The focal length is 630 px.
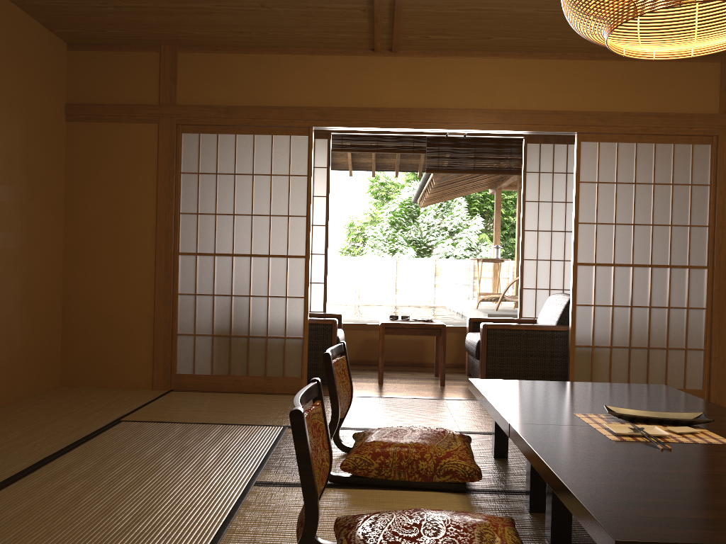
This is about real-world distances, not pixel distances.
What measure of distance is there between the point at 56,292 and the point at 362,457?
9.82 feet

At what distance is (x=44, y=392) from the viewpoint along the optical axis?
4378mm

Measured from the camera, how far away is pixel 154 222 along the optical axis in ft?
15.0

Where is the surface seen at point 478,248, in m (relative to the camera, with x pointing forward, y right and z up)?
(17.97, 3.29, 1.04)

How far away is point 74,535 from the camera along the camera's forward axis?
204cm

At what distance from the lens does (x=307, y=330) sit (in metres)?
4.56

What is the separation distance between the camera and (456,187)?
31.3 feet

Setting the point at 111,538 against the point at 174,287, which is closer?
the point at 111,538

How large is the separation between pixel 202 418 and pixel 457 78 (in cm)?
290

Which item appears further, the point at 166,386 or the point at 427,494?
the point at 166,386

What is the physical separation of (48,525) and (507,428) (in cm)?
161

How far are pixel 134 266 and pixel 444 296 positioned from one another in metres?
8.37

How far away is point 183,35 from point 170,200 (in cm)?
115

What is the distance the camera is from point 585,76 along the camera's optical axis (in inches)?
176

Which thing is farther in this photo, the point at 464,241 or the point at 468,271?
the point at 464,241

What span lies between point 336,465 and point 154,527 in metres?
0.95

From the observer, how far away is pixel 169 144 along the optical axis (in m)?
4.55

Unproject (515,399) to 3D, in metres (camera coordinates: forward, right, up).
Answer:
(2.70, 0.66, -0.49)

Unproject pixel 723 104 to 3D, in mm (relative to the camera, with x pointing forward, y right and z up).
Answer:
(4452, 2553, 1277)

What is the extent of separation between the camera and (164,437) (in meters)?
3.27

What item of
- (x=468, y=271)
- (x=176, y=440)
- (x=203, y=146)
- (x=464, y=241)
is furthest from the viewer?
(x=464, y=241)

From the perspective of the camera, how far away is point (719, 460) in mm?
1829

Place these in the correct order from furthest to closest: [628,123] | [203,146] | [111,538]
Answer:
[203,146] > [628,123] > [111,538]
